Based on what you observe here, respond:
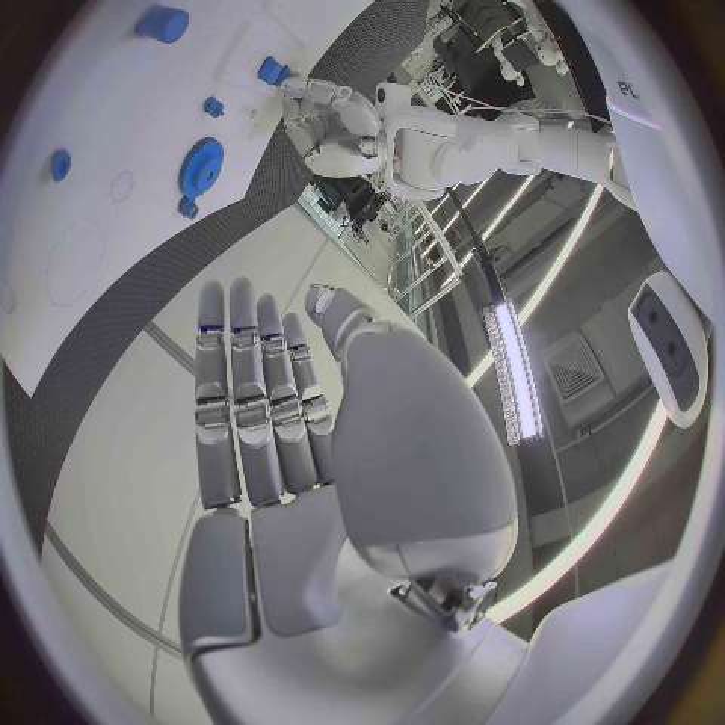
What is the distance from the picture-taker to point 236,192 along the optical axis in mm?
270

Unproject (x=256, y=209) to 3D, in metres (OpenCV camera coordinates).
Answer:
(-0.237, -0.293, 0.403)

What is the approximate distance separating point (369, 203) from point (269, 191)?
147.0 cm

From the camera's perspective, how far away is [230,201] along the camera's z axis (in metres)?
0.27

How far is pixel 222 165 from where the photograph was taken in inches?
7.35

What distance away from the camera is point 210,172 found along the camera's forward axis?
167 mm

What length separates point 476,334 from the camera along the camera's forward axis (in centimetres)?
187.7

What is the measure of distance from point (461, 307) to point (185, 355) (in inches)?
94.50

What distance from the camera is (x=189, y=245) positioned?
238 mm

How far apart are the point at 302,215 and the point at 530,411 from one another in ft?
3.99

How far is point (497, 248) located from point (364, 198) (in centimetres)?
175.8

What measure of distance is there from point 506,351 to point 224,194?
757 mm

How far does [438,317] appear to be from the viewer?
2.23 meters

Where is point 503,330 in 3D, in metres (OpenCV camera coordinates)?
(0.474, -0.080, 0.545)

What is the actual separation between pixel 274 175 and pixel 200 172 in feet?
0.85

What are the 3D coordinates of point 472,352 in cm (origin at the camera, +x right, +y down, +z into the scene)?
(118.1, -7.0, 185.9)

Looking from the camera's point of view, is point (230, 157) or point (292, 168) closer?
point (230, 157)

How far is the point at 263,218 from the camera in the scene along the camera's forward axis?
0.49m

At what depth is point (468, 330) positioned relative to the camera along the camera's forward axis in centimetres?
195.2
